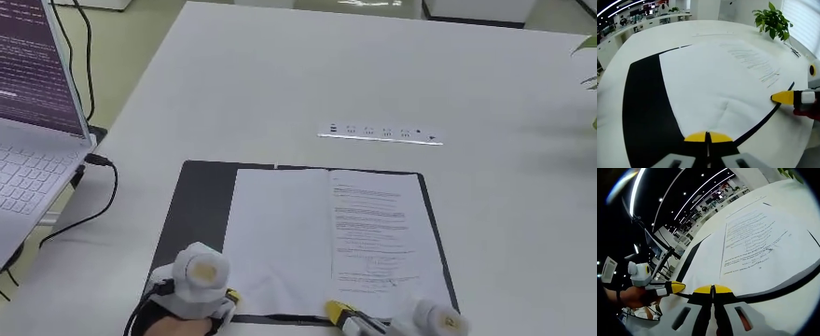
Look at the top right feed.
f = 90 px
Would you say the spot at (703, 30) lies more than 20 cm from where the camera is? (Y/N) Y
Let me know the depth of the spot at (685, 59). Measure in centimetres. About 23.6 cm from the camera.
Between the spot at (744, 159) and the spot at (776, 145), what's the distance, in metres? 0.122 m
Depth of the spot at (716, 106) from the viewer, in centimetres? I'd say 14.8 cm.
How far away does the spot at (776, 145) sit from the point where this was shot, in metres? I'd estimate 0.101 m.
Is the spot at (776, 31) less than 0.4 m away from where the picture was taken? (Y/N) N
